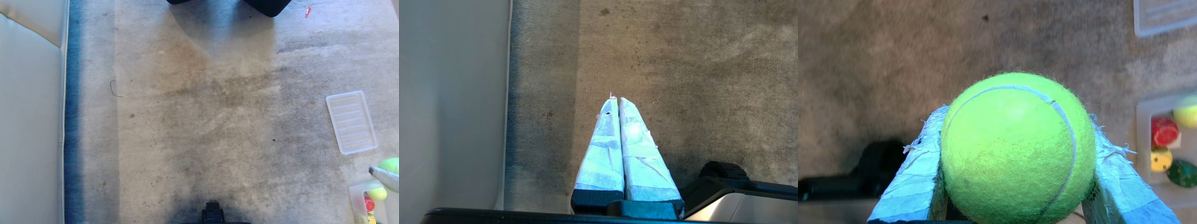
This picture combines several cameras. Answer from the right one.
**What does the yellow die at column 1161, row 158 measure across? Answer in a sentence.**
It's about 5.0 centimeters across.

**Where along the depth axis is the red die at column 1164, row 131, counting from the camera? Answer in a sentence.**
I'd estimate 48.8 centimeters.

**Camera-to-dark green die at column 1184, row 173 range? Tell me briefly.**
Close to 53.2 centimeters.

